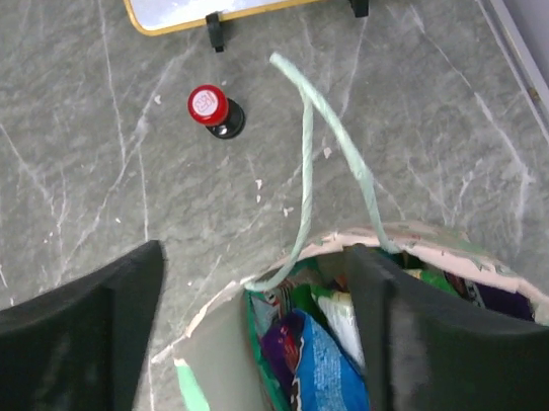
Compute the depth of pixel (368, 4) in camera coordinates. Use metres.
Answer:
~0.378 m
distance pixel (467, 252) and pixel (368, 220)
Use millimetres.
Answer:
~228 mm
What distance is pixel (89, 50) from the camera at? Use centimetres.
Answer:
~44.7 cm
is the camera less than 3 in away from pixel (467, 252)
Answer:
No
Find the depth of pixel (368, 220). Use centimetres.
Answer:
~40.4 cm
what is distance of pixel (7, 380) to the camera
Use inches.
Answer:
~2.5 in
